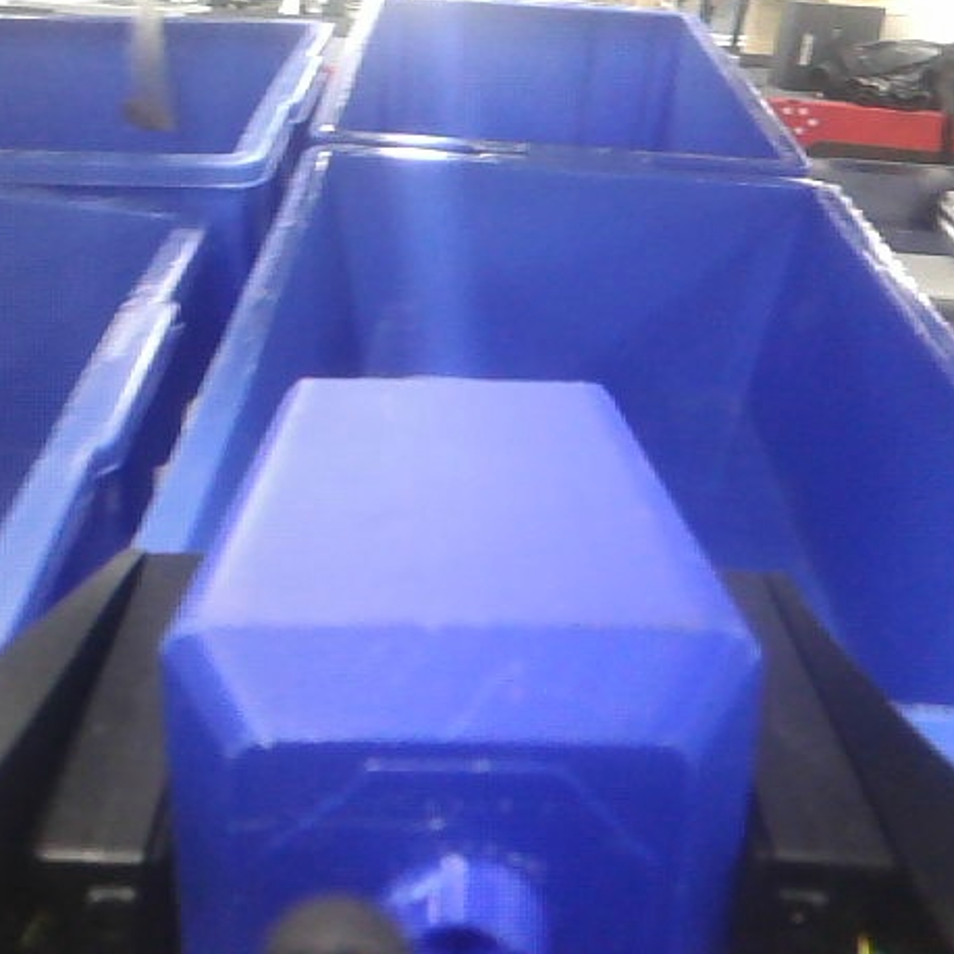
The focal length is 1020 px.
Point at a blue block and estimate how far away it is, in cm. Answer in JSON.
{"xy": [462, 672], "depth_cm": 7.3}
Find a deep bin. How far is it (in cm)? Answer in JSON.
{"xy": [449, 75], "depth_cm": 110.9}
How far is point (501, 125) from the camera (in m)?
1.120
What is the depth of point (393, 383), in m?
0.127
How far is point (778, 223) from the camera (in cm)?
68.4
